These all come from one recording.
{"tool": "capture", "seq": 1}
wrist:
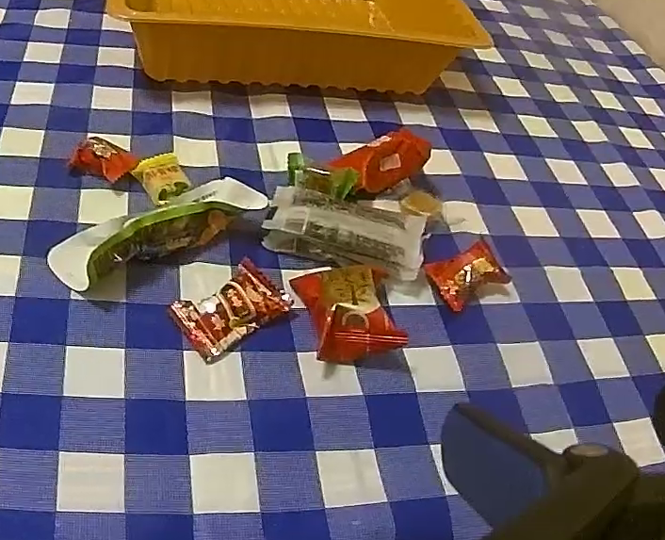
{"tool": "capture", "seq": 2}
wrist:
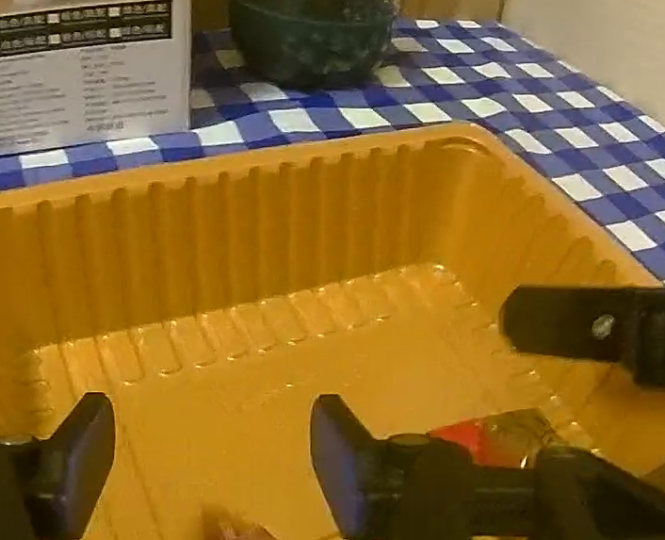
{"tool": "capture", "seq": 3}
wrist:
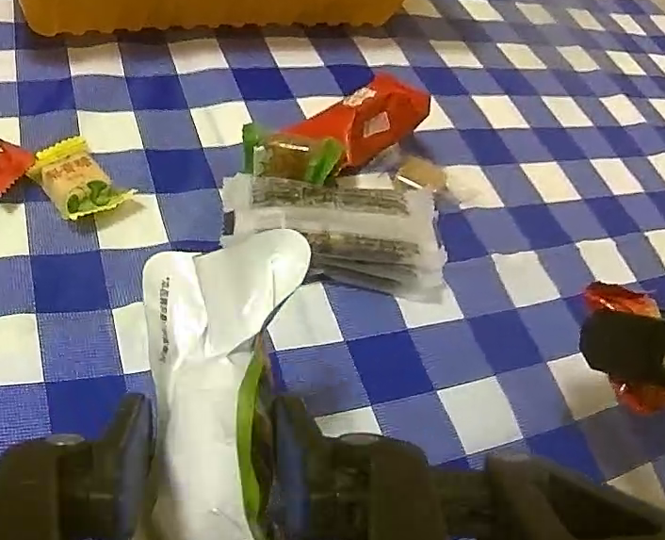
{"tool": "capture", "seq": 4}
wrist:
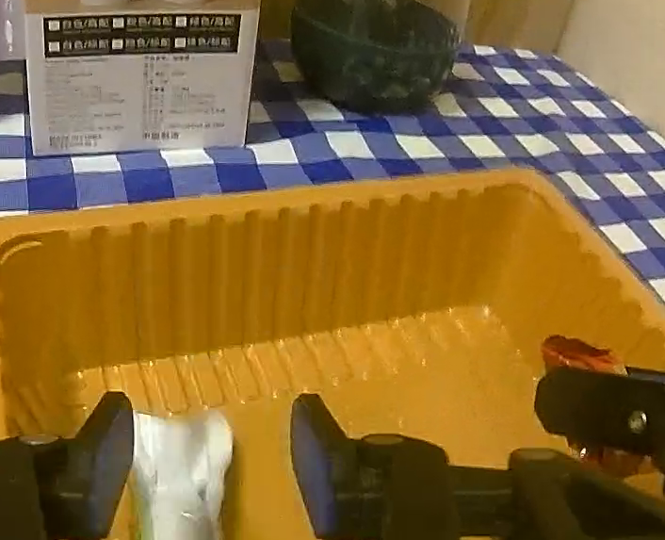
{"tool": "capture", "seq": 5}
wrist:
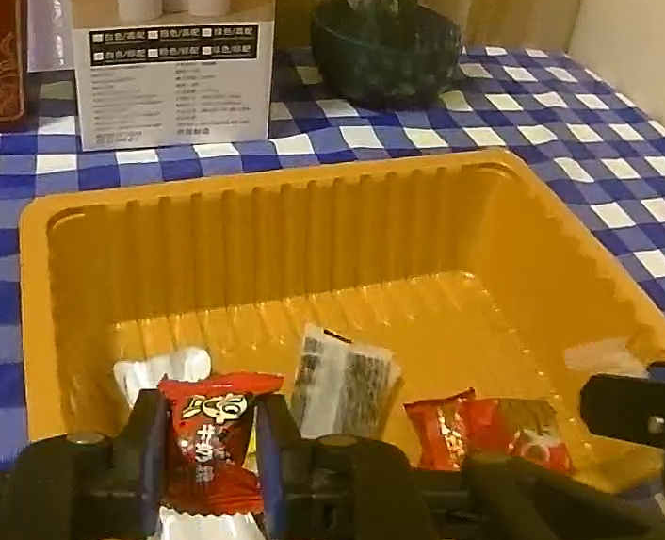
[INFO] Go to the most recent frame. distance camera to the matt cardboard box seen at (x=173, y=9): 419 millimeters.
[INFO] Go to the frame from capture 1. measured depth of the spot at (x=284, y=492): 289 millimeters.
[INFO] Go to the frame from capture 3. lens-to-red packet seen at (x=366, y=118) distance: 314 millimeters.
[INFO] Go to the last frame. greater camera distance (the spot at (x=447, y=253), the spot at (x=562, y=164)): The spot at (x=562, y=164).
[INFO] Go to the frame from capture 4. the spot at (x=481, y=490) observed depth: 96 millimeters.
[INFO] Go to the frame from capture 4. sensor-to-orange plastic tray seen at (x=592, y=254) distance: 313 millimeters.
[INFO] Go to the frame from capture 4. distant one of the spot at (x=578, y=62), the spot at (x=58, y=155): The spot at (x=578, y=62).
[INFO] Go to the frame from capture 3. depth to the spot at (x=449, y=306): 292 millimeters.
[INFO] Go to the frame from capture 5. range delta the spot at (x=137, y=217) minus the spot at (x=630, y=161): -244 millimeters.
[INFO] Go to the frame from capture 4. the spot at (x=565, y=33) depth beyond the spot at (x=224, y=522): 459 millimeters.
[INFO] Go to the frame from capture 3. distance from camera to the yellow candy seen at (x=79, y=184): 266 millimeters.
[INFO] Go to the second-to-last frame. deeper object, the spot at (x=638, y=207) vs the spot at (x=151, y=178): The spot at (x=638, y=207).
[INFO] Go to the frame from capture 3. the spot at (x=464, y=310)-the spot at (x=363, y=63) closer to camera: The spot at (x=464, y=310).
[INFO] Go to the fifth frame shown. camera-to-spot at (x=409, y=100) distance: 562 millimeters.
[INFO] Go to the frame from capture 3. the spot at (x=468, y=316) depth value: 291 millimeters.
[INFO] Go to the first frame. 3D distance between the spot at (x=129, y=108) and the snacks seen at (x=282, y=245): 160 millimeters.
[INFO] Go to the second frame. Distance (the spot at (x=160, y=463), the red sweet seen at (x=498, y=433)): 127 millimeters.
